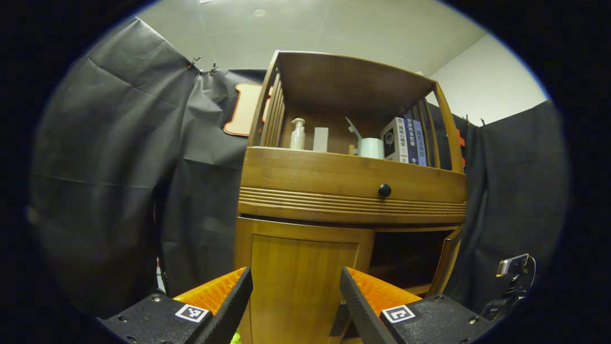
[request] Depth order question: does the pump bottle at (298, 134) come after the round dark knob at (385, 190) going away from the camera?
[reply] Yes
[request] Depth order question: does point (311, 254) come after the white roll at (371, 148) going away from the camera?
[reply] No
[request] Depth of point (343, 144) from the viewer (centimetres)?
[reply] It's roughly 73.0 centimetres from the lens.
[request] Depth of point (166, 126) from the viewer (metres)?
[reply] Looks like 0.515 metres.
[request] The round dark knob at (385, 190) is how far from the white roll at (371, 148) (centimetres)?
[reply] Straight line: 21.6 centimetres.
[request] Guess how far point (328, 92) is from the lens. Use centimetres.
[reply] Looks like 67.2 centimetres.
